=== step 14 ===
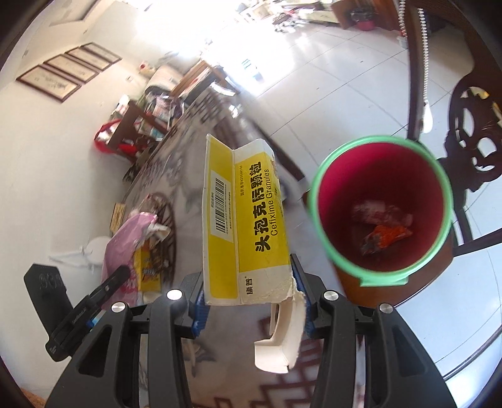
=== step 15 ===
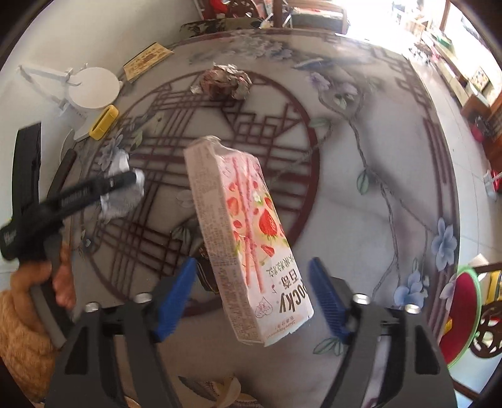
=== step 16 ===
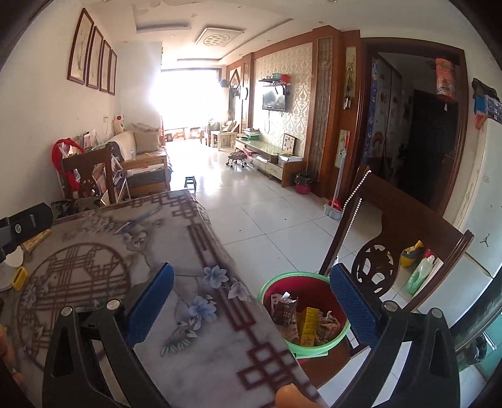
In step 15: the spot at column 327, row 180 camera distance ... 0.20 m
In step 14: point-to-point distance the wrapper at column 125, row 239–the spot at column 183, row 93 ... 2.21 m
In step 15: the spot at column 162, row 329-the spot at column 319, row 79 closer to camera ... The spot at column 162, row 329
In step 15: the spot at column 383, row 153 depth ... 0.20 m
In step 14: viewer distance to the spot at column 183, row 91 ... 1.79 m
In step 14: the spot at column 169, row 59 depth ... 2.36 m
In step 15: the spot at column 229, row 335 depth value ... 0.17 m
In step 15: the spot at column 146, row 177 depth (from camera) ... 0.25 m
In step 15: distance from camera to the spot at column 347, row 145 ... 0.21 m
